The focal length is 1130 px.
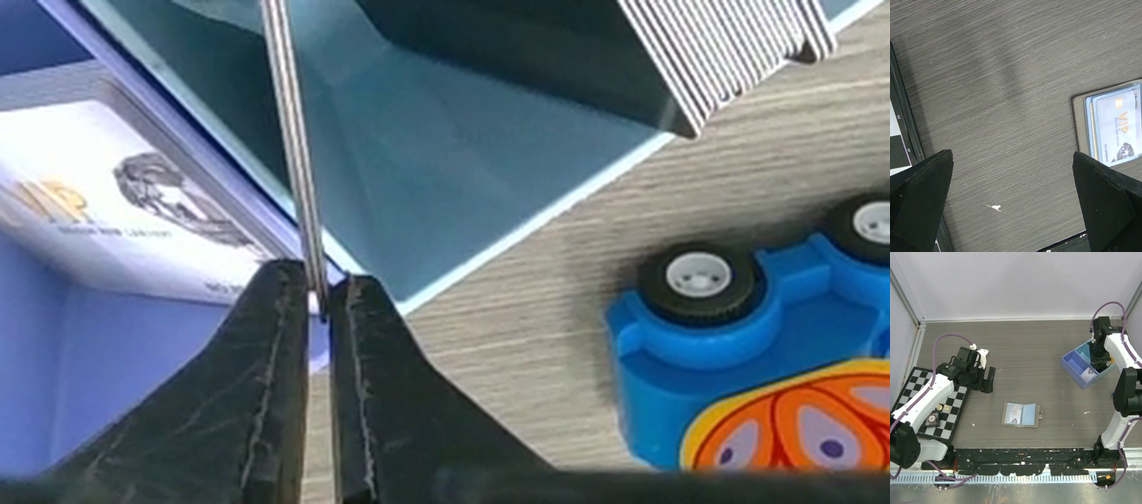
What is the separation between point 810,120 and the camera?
0.28 metres

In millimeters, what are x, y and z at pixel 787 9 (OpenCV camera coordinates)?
(45, -32, 151)

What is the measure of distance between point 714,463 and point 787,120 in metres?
0.08

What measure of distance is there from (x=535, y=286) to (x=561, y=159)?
0.11m

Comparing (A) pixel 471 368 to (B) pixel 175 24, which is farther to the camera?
(A) pixel 471 368

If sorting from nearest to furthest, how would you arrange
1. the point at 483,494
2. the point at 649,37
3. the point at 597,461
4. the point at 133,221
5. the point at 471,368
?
1. the point at 483,494
2. the point at 649,37
3. the point at 133,221
4. the point at 471,368
5. the point at 597,461

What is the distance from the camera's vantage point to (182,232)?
18.1 centimetres

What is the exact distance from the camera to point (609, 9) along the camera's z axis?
149 millimetres

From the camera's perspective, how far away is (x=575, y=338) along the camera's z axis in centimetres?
30.2

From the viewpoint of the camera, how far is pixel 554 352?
0.30m

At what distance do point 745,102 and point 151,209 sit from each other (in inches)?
5.92

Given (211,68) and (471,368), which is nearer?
(211,68)

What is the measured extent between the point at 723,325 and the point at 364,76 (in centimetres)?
10.4

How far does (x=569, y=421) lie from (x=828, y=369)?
0.257 ft

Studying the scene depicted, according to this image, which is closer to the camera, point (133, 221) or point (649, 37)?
point (649, 37)

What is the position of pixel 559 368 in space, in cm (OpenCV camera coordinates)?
(3.0, 3.0, 30.7)

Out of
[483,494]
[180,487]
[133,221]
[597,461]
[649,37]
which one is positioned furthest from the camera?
[597,461]

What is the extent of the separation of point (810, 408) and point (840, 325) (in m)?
0.03

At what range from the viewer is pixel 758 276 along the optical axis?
280mm

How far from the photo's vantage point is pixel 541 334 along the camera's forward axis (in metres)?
0.30

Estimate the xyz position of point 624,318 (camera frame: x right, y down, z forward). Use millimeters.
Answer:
(43, 15, 281)

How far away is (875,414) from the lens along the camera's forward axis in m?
0.26

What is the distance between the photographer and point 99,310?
0.23 m
